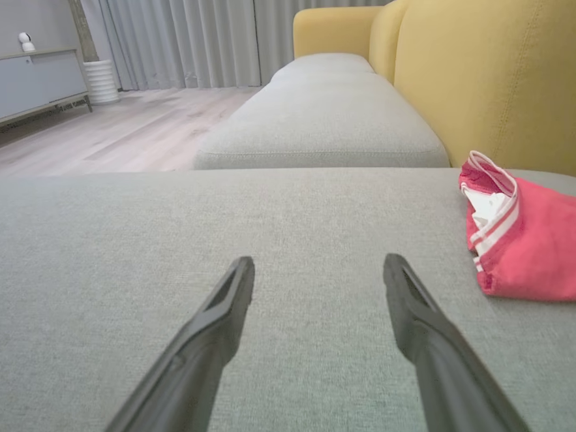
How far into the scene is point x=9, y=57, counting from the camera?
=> About 221 cm.
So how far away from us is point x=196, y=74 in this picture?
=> About 382 cm.
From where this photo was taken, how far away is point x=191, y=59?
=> About 375 cm.
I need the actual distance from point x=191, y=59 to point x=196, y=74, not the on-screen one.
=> About 15 cm.
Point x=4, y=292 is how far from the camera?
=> About 26 cm.
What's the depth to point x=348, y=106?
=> About 85 cm.
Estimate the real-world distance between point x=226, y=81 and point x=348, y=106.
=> About 333 cm.
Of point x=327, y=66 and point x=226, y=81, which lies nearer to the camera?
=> Point x=327, y=66.
